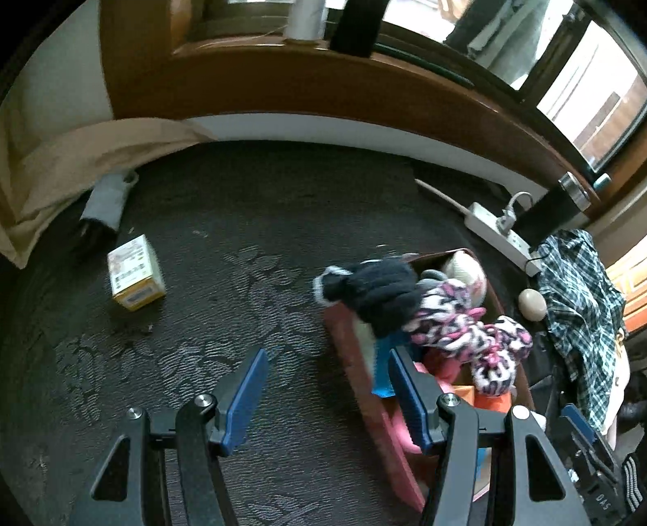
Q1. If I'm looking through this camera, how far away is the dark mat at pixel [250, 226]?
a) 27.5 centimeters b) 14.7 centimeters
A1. a

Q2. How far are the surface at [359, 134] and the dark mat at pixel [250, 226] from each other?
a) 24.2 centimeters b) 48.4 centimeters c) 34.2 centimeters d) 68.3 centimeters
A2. a

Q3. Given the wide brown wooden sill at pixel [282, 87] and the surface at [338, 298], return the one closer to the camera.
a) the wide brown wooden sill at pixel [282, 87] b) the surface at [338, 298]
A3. b

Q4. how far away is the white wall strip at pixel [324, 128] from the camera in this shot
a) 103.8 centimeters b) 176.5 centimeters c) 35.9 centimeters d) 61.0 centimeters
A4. c

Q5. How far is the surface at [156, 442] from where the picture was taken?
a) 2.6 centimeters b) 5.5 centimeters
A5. b

